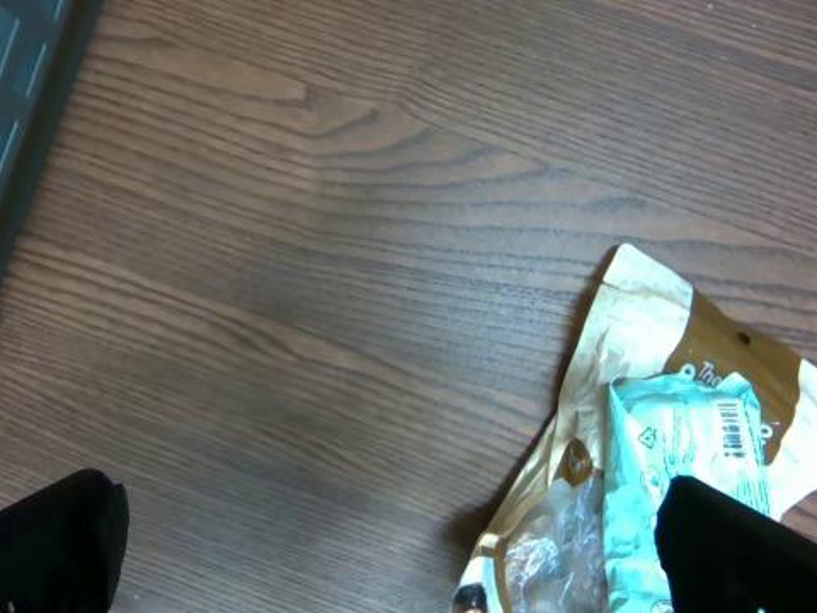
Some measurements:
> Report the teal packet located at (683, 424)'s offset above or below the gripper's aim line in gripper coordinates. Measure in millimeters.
The gripper should go 78 millimeters down.
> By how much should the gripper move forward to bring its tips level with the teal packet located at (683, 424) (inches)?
4.8 inches more.
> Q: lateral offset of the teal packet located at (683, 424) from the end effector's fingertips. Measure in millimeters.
131 millimeters right.
